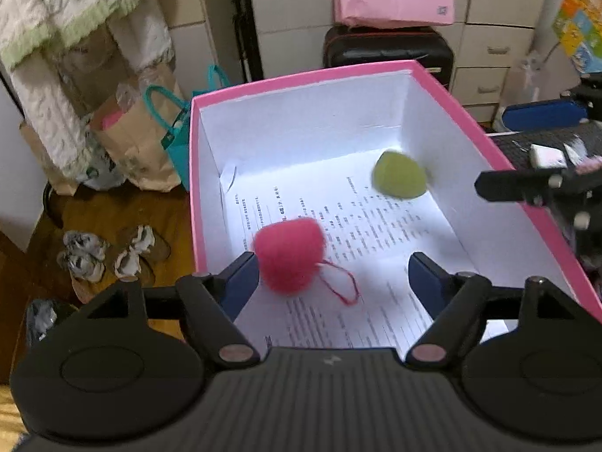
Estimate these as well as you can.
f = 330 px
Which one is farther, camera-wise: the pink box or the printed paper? the printed paper
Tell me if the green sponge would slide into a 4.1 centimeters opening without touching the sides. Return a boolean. false
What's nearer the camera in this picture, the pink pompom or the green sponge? the pink pompom
